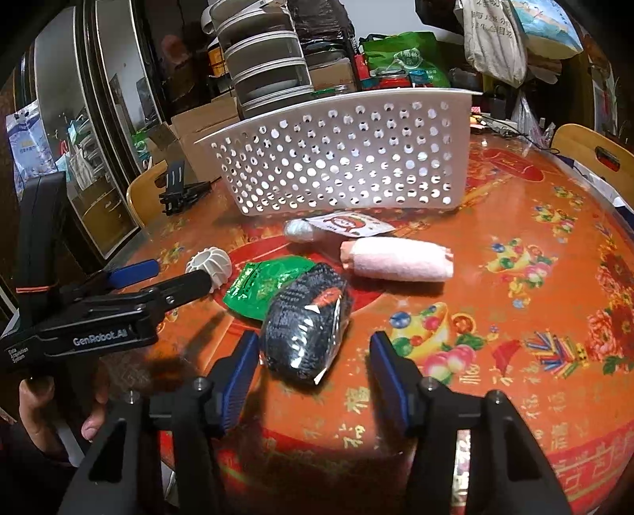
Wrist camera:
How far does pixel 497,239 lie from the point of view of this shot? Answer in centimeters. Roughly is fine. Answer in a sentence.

The estimated depth of pixel 497,239 from the camera is 18 centimeters.

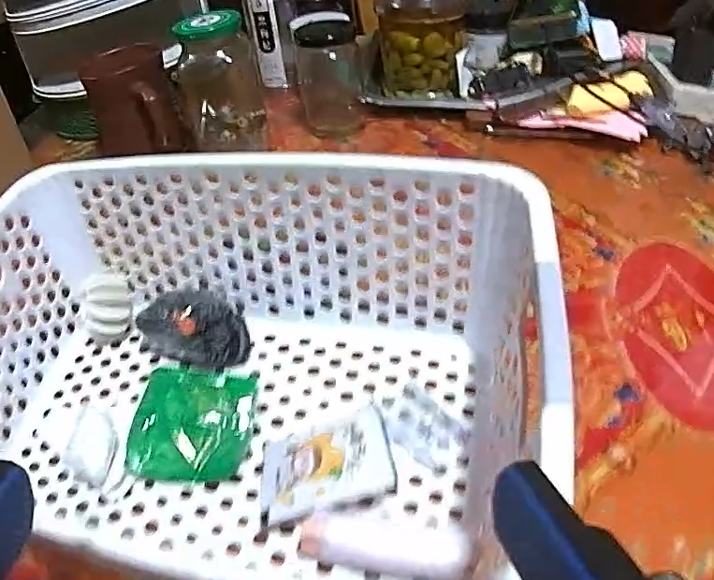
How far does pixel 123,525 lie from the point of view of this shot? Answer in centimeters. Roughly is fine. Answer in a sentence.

The estimated depth of pixel 123,525 from the camera is 26 centimeters.

